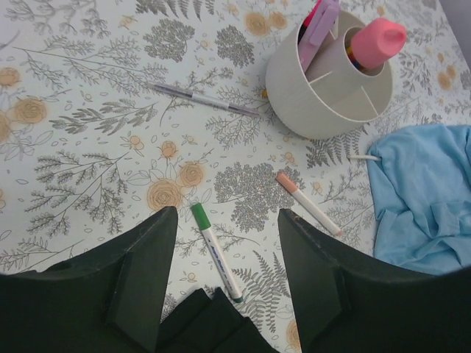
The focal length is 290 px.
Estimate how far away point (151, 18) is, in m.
0.358
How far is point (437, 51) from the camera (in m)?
0.592
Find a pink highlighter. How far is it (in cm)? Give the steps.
Pixel: (380, 40)
Edges: (365, 27), (388, 58)
Apparent size = √((388 − 365)² + (58 − 27)²) = 39 px
True size ≈ 3.9 cm
Depth = focal length × true size ÷ apparent size = 290 × 3.9 ÷ 39 = 29.0 cm
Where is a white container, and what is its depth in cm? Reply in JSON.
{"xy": [324, 106], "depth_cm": 31.3}
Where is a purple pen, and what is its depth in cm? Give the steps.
Pixel: (326, 15)
Edges: (307, 28), (324, 38)
Apparent size = √((324 − 307)² + (38 − 28)²) = 20 px
True size ≈ 2.2 cm
Depth = focal length × true size ÷ apparent size = 290 × 2.2 ÷ 20 = 31.9 cm
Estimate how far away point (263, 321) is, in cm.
34.1
